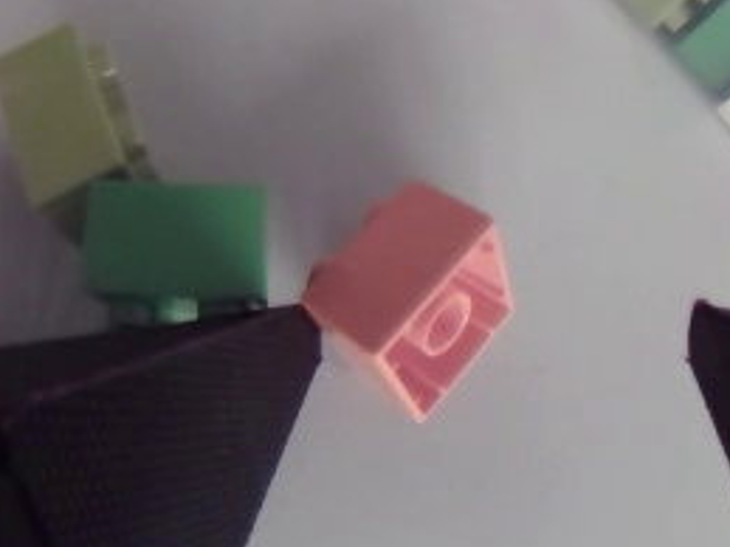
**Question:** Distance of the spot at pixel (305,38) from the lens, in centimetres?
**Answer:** 14.6 cm

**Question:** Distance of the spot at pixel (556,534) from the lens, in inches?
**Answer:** 5.2 in

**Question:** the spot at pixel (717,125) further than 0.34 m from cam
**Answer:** no

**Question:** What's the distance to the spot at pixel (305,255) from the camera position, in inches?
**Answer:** 5.4 in

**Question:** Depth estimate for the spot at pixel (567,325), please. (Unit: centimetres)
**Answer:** 14.2 cm

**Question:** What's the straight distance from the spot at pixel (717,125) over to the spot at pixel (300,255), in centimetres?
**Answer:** 12.2 cm

